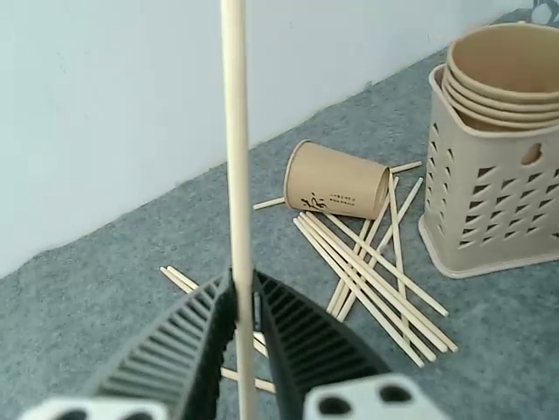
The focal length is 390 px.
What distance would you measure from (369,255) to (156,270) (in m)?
0.20

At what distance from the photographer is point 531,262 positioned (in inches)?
12.31

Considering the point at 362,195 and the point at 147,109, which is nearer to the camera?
the point at 362,195

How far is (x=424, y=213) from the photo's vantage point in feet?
1.20

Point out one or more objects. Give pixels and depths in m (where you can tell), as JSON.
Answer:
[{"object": "basket", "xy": [489, 201]}, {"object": "clamped chopstick", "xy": [233, 131], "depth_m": 0.108}]

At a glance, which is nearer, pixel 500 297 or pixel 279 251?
pixel 500 297

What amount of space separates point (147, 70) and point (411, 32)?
385 mm

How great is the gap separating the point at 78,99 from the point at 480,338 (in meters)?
0.48

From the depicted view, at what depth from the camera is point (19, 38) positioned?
16.01 inches

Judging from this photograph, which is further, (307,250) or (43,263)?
(43,263)

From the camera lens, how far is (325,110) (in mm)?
538

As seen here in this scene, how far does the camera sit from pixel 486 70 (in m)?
0.27

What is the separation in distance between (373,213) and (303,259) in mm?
81

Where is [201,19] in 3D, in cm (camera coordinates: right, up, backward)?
(-9.1, 22.8, -47.2)

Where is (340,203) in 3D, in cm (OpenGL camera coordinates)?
(6.2, 0.8, -39.0)

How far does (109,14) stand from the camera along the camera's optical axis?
0.43m

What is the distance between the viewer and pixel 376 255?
34.9cm

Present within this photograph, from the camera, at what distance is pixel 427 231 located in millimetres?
352
